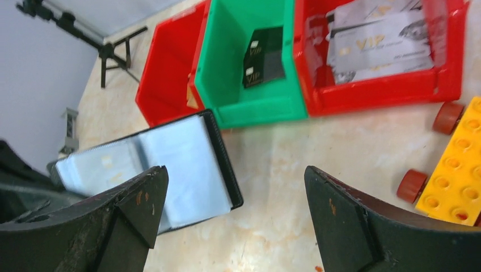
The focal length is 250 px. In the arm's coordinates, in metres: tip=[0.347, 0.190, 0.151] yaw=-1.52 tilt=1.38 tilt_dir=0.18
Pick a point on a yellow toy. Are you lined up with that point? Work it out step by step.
Yellow toy: at (450, 198)
Spot straight below the gripper: (308, 208)
Offset right in the picture ≈ 0.111 m
Offset up in the picture ≈ -0.010 m (as if seen from straight overhead; perspective puts the point's pixel above the landing spot)
Picture right, in the arm's axes = (cos(yaw), sin(yaw)) = (cos(-1.52), sin(-1.52)) = (0.051, -0.999)
Picture up, in the arm's axes = (-sin(yaw), cos(yaw)) = (0.999, 0.051)
Move = offset right × picture right + offset up × picture up = 0.111 × (0.051, -0.999) + (-0.010) × (0.999, 0.051) = (-0.004, -0.111) m
New position = tip + move = (0.347, 0.190) + (-0.004, -0.111) = (0.343, 0.079) m
Distance to move = √((-0.004)² + (-0.111)²) = 0.111 m
Lined up (within 0.02 m)? 0.111 ≥ 0.02, so no
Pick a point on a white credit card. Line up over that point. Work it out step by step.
White credit card: at (388, 41)
Spot straight below the gripper: (308, 208)
Offset right in the picture ≈ 0.112 m
Offset up in the picture ≈ 0.156 m
Picture right, in the arm's axes = (cos(yaw), sin(yaw)) = (cos(-1.52), sin(-1.52)) = (0.051, -0.999)
Picture up, in the arm's axes = (-sin(yaw), cos(yaw)) = (0.999, 0.051)
Move = offset right × picture right + offset up × picture up = 0.112 × (0.051, -0.999) + 0.156 × (0.999, 0.051) = (0.162, -0.104) m
New position = tip + move = (0.347, 0.190) + (0.162, -0.104) = (0.509, 0.086) m
Distance to move = √(0.162² + (-0.104)²) = 0.193 m
Lined up already (within 0.02 m)? 0.193 ≥ 0.02, so no
